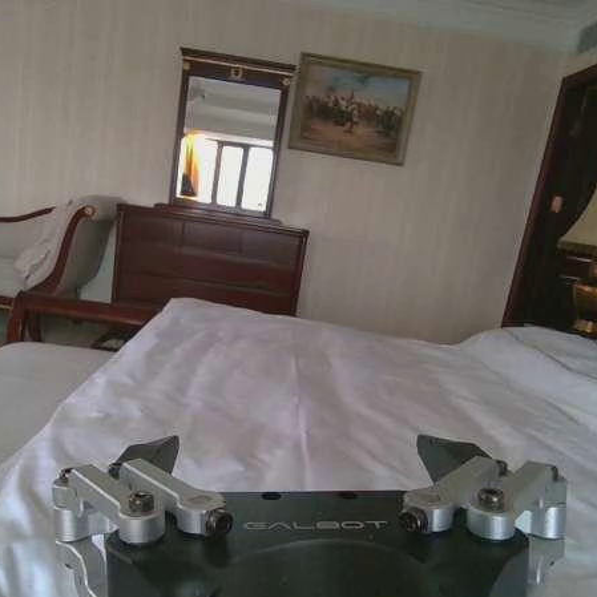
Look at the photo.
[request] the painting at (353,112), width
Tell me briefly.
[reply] Probably around 2.6 feet.
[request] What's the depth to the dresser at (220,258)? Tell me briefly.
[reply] Somewhere near 10.7 feet.
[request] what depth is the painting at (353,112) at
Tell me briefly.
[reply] Around 11.6 feet.
